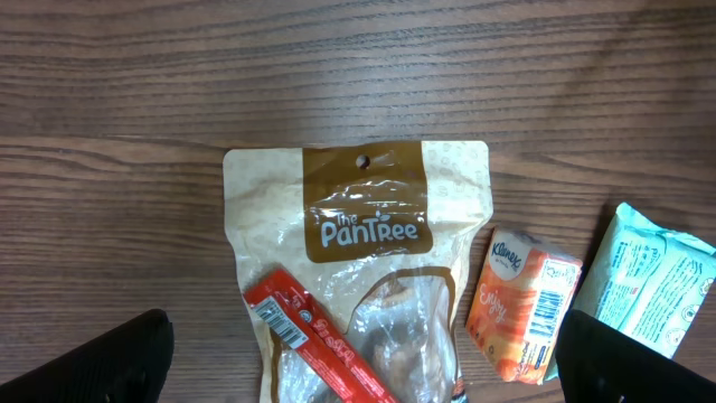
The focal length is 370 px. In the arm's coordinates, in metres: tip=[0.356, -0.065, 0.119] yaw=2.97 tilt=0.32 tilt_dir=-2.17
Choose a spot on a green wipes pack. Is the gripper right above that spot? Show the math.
Green wipes pack: at (652, 272)
Spot straight below the gripper: (332, 232)
Error right in the picture ≈ 0.203 m
Error up in the picture ≈ -0.030 m
Picture right, in the arm's axes = (cos(yaw), sin(yaw)) = (cos(2.97), sin(2.97)) = (-0.985, 0.171)
Picture up, in the arm's axes = (-sin(yaw), cos(yaw)) = (-0.171, -0.985)
Move = error right × picture right + error up × picture up = 0.203 × (-0.985, 0.171) + (-0.030) × (-0.171, -0.985) = (-0.195, 0.064) m
Goal = tip + move = (0.356, -0.065) + (-0.195, 0.064) = (0.161, -0.001) m
Distance to move = √((-0.195)² + 0.064²) = 0.205 m
Lined up (within 0.02 m)? 0.205 ≥ 0.02, so no
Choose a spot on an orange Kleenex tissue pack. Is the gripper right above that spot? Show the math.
Orange Kleenex tissue pack: at (530, 272)
Spot straight below the gripper: (332, 232)
Error right in the picture ≈ 0.102 m
Error up in the picture ≈ -0.017 m
Picture right, in the arm's axes = (cos(yaw), sin(yaw)) = (cos(2.97), sin(2.97)) = (-0.985, 0.171)
Picture up, in the arm's axes = (-sin(yaw), cos(yaw)) = (-0.171, -0.985)
Move = error right × picture right + error up × picture up = 0.102 × (-0.985, 0.171) + (-0.017) × (-0.171, -0.985) = (-0.098, 0.034) m
Goal = tip + move = (0.356, -0.065) + (-0.098, 0.034) = (0.258, -0.031) m
Distance to move = √((-0.098)² + 0.034²) = 0.104 m
Lined up (within 0.02 m)? 0.104 ≥ 0.02, so no
